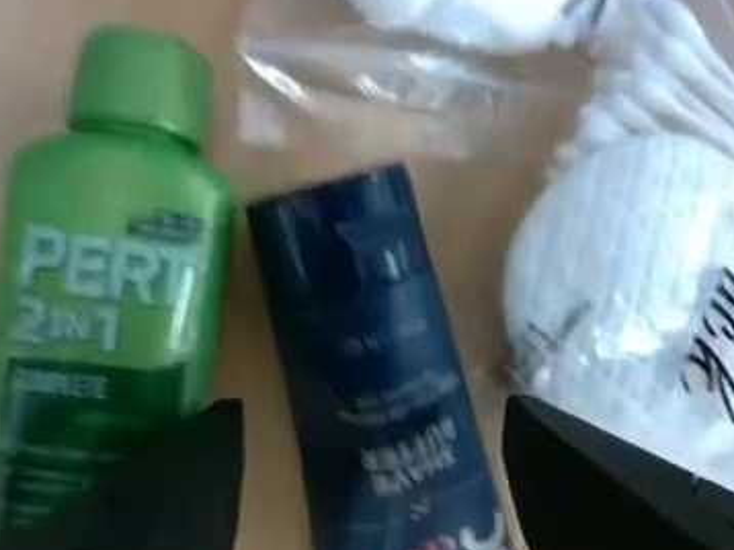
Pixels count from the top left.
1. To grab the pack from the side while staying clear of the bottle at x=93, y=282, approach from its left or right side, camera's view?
Right.
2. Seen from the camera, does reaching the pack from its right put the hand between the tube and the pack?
No.
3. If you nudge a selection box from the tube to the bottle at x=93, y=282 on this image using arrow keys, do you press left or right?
Left.
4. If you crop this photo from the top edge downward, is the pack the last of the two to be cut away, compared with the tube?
No.
